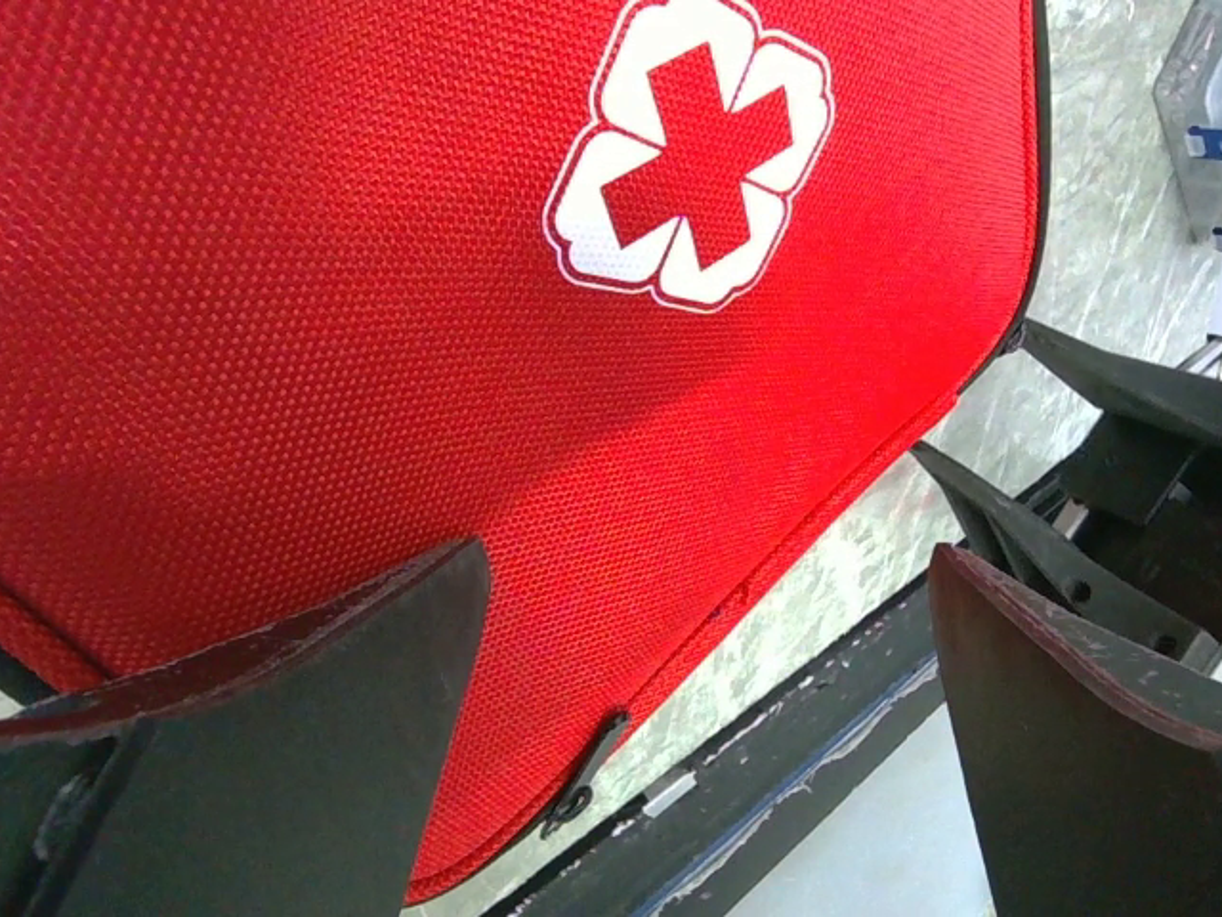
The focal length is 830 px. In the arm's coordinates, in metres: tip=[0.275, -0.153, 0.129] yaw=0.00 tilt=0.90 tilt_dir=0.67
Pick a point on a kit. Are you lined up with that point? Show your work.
Kit: pixel (312, 325)
Going straight down, the gripper lands at: (603, 508)
Offset right in the picture ~ -0.052 m
Offset up in the picture ~ 0.047 m
Picture right, in the arm's axes = (cos(yaw), sin(yaw)) = (cos(0.00), sin(0.00)) = (1.000, 0.000)
Picture up, in the arm's axes = (-sin(yaw), cos(yaw)) = (0.000, 1.000)
Move = offset right * picture right + offset up * picture up = -0.052 * (1.000, 0.000) + 0.047 * (0.000, 1.000) = (-0.052, 0.047) m
Goal = tip + move = (0.275, -0.153) + (-0.052, 0.047) = (0.223, -0.106) m
Distance to move = sqrt((-0.052)**2 + 0.047**2) = 0.070 m
Lined up (within 0.02 m)? 0.070 >= 0.02, so no
